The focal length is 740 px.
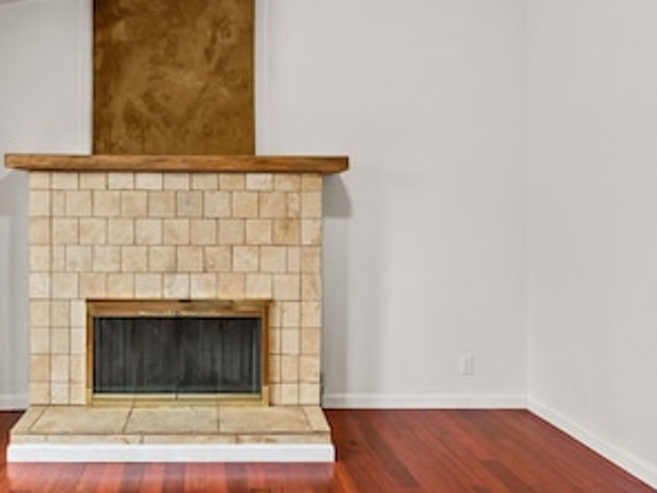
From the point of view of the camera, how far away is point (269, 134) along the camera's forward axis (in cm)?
456

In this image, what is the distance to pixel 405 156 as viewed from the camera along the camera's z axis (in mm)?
4664

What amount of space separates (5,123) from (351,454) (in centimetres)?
280

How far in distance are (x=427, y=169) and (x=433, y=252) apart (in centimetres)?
51

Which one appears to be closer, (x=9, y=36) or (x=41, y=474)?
(x=41, y=474)

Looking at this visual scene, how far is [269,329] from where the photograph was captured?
4276 millimetres

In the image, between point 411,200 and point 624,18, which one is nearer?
point 624,18

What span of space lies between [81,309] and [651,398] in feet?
9.53

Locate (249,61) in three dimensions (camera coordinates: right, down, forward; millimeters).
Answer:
(-482, -1123, 4419)

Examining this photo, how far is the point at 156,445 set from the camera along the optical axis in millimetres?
3720

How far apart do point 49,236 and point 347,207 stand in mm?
1785

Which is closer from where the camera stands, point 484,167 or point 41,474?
point 41,474

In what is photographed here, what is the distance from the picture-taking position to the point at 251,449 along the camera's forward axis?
3770mm

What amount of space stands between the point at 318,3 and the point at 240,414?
98.7 inches

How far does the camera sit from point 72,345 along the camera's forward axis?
4.10 meters

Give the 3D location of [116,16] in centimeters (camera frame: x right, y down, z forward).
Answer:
(-127, -138, 429)

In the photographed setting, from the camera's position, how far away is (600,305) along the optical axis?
3.99 meters

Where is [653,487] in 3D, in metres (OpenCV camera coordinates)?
(1.43, 1.06, 3.55)

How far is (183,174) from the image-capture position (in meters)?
4.16

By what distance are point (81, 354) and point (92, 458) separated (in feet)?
2.21

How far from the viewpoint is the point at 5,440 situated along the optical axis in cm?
389
